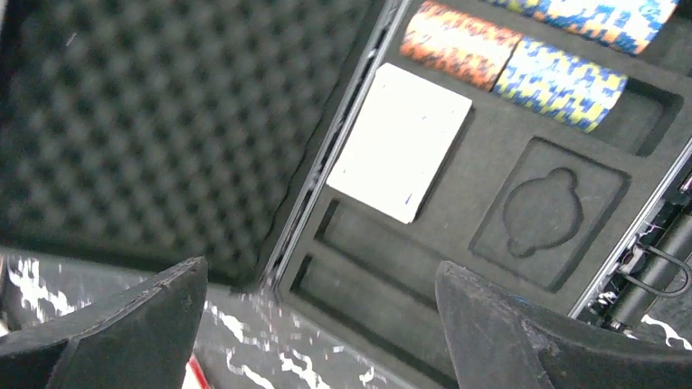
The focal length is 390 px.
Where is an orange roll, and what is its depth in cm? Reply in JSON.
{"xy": [456, 42], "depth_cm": 25.5}
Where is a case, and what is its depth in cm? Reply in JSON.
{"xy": [164, 112], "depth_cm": 26.6}
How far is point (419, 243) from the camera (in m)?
0.312
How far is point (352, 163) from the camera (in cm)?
28.3
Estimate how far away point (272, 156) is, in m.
0.309
